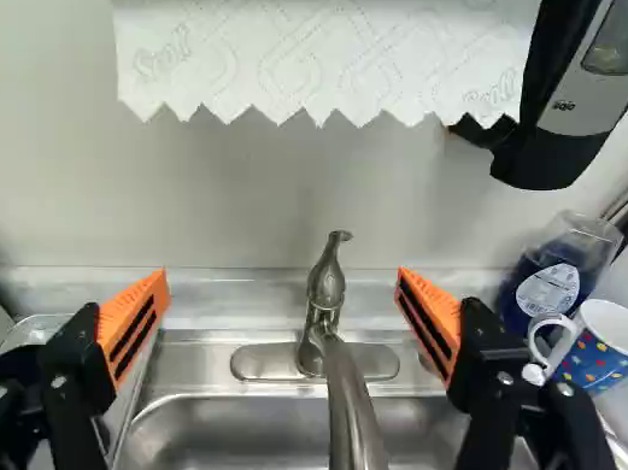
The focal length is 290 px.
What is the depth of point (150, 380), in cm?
41.5
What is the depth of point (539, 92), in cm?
23.9
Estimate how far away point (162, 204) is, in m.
0.409
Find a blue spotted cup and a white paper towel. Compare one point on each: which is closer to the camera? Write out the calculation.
Blue spotted cup: pixel (596, 341), depth: about 34.6 cm
White paper towel: pixel (362, 13), depth: about 13.2 cm
Comparison: 13.2 < 34.6
Answer: white paper towel
